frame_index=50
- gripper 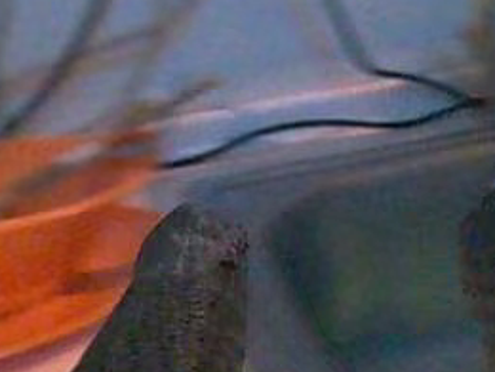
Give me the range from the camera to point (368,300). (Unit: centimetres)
53.8 centimetres
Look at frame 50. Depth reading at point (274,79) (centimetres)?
61.0 centimetres
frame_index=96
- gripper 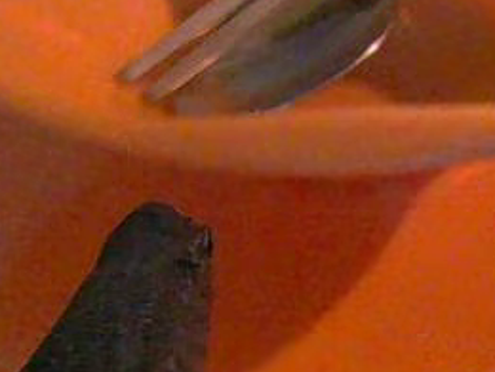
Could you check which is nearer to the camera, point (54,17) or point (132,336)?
point (132,336)
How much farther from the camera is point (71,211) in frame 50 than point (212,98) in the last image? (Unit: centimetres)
17.2 centimetres
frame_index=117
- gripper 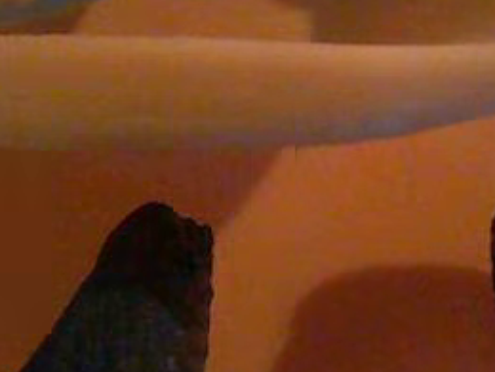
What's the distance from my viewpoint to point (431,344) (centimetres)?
9.8 centimetres
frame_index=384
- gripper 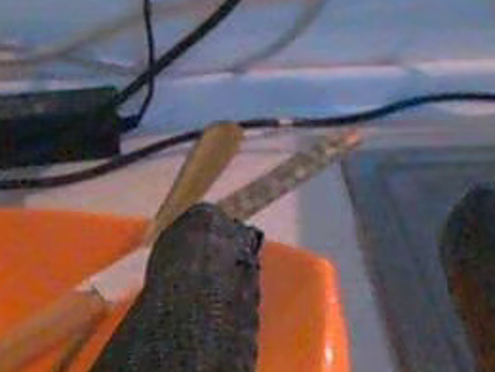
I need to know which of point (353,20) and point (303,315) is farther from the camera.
point (353,20)
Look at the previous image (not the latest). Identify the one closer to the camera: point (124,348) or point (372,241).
point (124,348)
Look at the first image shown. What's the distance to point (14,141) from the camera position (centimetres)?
48.9 centimetres
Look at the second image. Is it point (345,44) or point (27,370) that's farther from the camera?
point (345,44)
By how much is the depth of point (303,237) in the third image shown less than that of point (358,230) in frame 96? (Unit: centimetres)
5.8 centimetres
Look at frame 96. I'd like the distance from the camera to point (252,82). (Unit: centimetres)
17.3 centimetres
